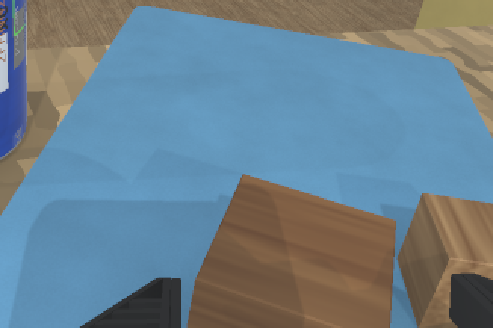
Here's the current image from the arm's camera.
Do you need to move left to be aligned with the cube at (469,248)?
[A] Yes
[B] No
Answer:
[B]
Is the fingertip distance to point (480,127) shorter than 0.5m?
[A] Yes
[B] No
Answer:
[A]
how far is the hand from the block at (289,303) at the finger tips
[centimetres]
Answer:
0.6cm
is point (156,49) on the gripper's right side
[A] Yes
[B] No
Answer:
[B]
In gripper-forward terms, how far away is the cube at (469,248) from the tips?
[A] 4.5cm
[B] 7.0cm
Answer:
[A]
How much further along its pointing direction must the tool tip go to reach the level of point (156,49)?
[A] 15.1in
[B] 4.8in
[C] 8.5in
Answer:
[C]
